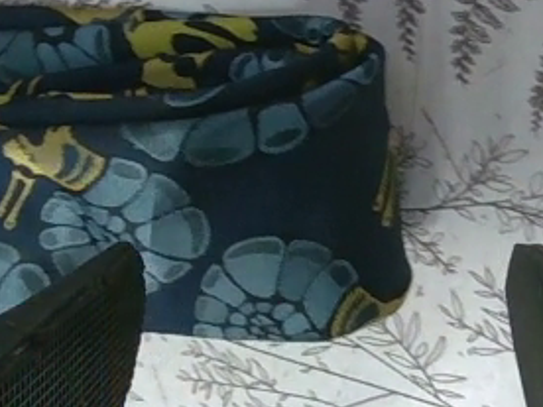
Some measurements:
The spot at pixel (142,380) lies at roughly 0.246 metres from the camera.
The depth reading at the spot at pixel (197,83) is 0.194 metres.
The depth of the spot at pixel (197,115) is 0.154 metres.
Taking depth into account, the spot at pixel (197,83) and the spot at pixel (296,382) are 0.082 metres apart.
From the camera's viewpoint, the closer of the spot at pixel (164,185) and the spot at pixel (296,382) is the spot at pixel (164,185).
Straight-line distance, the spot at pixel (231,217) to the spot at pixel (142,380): 0.105 metres.
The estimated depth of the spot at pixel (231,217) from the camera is 0.157 metres.
